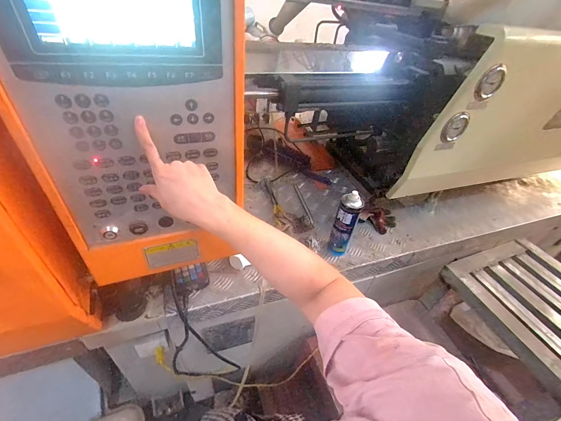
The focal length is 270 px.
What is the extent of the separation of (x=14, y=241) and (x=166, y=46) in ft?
1.104

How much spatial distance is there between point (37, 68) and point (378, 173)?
983 mm

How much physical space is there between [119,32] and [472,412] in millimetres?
486

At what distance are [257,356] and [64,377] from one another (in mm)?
681

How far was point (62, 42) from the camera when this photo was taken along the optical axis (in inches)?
11.75

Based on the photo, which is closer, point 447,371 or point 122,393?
point 447,371

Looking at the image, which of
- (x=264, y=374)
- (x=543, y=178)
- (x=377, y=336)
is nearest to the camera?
(x=377, y=336)

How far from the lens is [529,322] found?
2.294 ft

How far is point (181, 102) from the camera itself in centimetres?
37.7

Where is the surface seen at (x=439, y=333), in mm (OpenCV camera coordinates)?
(500, 386, 859)

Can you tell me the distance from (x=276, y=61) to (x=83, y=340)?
1.057 m

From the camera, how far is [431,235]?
36.37 inches

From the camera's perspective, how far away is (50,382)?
3.101ft

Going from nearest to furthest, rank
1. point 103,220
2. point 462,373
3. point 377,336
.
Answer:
point 462,373
point 377,336
point 103,220

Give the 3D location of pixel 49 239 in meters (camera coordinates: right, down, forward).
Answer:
(-0.388, 0.048, 0.457)

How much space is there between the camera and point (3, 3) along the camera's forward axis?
0.868ft

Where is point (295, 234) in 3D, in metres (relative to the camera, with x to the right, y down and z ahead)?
(0.049, 0.080, 0.900)

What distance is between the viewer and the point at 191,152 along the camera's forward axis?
431mm

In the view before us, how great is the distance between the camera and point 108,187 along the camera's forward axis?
415mm

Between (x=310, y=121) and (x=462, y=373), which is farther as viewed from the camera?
(x=310, y=121)

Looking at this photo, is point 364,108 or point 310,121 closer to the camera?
point 364,108

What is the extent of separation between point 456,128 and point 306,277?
2.006 feet

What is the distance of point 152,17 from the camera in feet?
1.036
